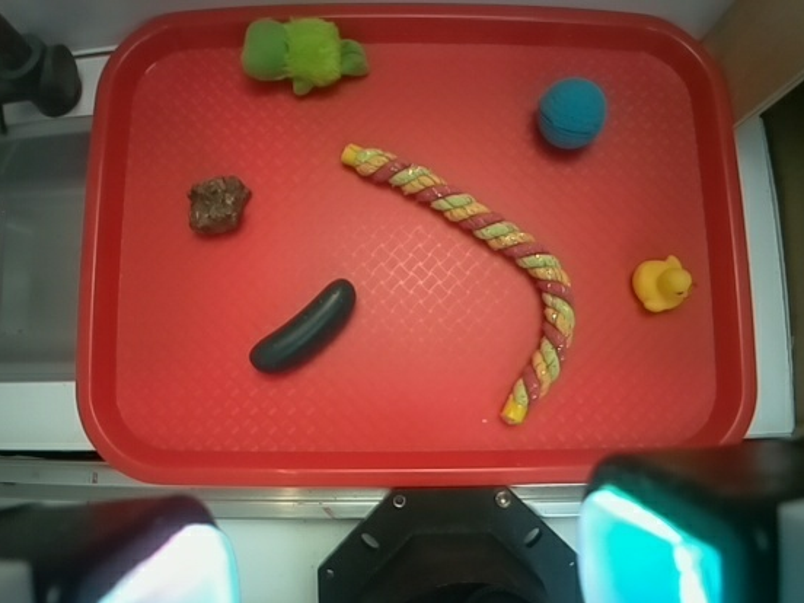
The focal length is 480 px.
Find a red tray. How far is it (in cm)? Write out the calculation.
Location: (407, 437)
Edge pixels: (83, 246), (745, 246)
Span in the image = 745 - 83 = 662 px
Actual span ~ 40.4 cm
Depth = focal length * actual span / span in the image = 480 * 40.4 / 662 = 29.3 cm
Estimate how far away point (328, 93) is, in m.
0.30
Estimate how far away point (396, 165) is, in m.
0.28
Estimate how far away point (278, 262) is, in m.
0.29
